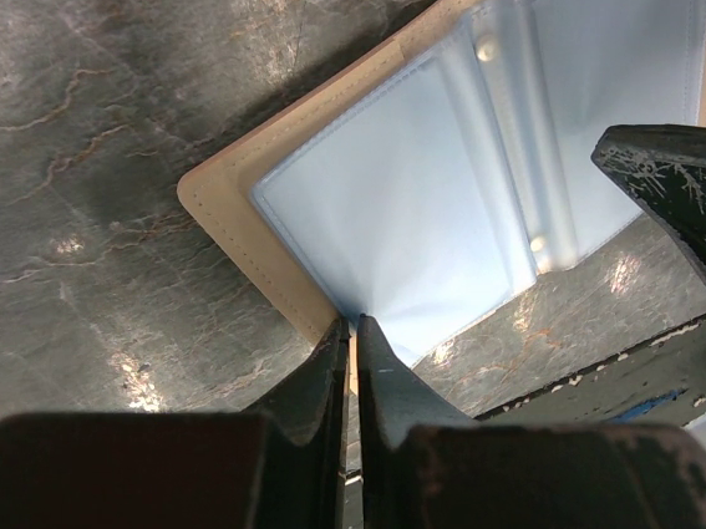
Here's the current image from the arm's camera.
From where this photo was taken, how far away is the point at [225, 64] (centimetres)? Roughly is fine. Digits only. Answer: 10
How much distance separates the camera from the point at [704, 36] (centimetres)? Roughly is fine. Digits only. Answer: 14
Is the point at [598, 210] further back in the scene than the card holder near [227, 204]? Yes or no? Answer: yes
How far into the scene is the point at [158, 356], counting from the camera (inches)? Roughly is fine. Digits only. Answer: 5
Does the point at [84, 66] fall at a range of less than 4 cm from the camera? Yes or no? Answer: no
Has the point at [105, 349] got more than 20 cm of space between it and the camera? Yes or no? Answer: no
